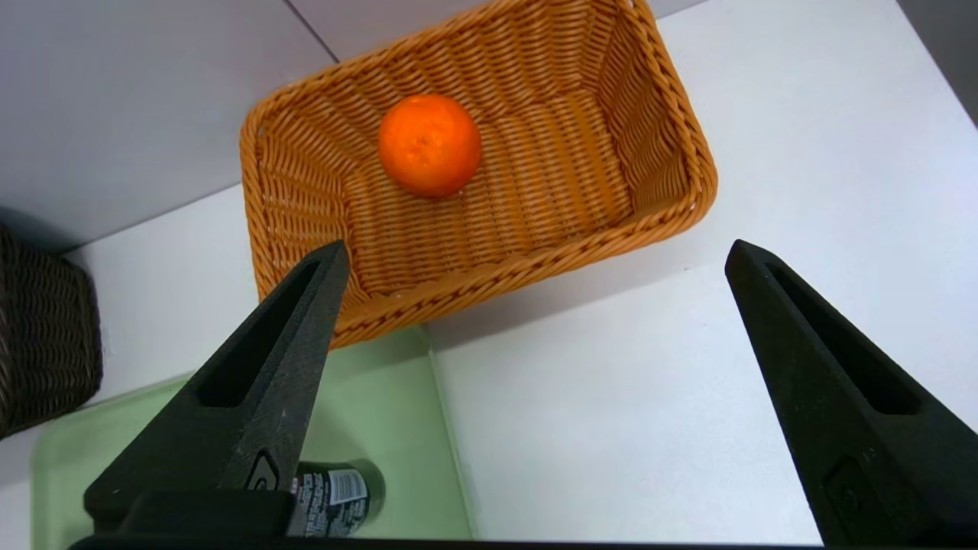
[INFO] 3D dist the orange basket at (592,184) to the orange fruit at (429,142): 125mm
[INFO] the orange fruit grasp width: 70mm
